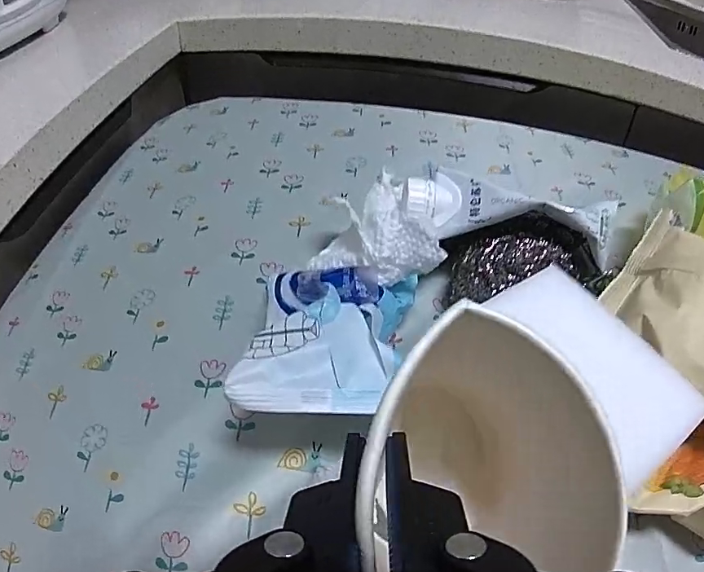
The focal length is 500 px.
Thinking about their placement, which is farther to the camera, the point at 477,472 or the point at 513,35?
the point at 513,35

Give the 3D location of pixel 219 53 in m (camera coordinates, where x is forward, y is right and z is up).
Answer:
(0.495, -0.146, 0.255)

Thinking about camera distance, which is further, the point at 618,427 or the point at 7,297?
the point at 7,297

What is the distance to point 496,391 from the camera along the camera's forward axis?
0.138 metres

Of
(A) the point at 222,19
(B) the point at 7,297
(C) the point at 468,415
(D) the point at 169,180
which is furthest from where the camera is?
(A) the point at 222,19

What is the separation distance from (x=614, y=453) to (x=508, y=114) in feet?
1.417

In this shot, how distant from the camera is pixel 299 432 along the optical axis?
0.767ft

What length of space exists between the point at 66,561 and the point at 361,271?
0.201 meters

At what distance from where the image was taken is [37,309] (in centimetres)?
29.6

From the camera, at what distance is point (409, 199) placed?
0.269 metres

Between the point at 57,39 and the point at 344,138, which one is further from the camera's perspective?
the point at 57,39

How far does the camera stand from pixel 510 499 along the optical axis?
140 millimetres

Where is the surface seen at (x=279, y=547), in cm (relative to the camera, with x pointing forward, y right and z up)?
(7.3, -1.2, -4.2)

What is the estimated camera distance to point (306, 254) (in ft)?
1.048

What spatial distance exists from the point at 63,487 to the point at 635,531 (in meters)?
0.284

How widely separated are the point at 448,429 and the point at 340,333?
64mm

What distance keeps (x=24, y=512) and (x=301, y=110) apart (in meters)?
0.398

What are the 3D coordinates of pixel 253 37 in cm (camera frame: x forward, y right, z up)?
(47.4, -10.4, 26.0)

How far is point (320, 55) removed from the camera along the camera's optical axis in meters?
0.478

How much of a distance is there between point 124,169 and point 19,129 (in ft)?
0.352

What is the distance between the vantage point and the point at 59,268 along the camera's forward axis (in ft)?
1.058

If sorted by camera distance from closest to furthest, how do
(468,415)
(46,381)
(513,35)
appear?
(468,415), (46,381), (513,35)

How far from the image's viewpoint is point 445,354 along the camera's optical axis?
0.449 ft
